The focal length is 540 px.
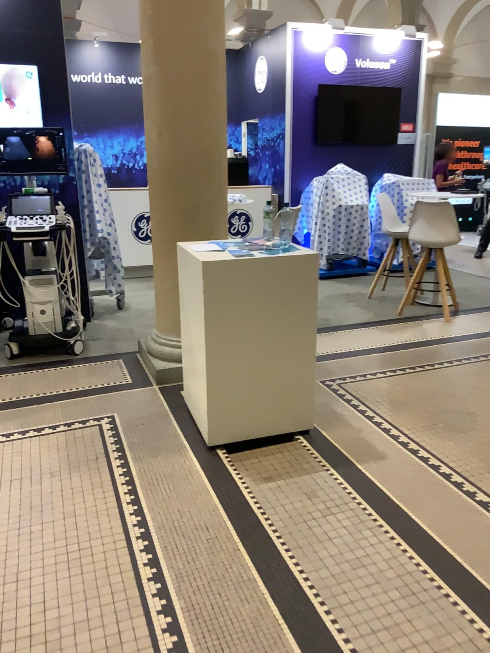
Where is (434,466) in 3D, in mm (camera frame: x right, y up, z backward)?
(912, -709, -2609)

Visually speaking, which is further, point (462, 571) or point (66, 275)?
point (66, 275)

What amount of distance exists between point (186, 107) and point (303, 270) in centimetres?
139

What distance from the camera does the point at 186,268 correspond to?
9.41 ft

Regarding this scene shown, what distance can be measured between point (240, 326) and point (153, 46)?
1.77 meters

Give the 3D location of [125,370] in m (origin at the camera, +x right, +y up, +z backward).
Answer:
(-0.84, -0.36, -3.85)

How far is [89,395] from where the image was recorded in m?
3.44

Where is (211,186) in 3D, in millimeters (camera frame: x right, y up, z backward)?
(-210, 869, -3545)

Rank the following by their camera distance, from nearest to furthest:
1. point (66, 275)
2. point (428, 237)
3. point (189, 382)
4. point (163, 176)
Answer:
1. point (189, 382)
2. point (163, 176)
3. point (66, 275)
4. point (428, 237)

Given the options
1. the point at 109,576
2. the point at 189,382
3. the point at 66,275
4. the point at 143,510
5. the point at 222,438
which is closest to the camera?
the point at 109,576

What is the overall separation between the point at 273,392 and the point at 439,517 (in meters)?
0.98

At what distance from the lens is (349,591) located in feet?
6.14

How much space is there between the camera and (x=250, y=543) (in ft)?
6.92

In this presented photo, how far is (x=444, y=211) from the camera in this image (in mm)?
4828

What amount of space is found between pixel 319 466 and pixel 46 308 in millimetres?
2672

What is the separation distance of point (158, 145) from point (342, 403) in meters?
1.94

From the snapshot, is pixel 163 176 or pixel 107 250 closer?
pixel 163 176

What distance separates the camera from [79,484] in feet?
8.16

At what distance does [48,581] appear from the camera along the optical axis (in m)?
1.92

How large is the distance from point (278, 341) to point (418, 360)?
1664mm

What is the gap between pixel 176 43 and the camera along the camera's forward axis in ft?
10.5

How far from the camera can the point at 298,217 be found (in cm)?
311

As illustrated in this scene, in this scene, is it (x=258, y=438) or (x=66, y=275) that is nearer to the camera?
(x=258, y=438)
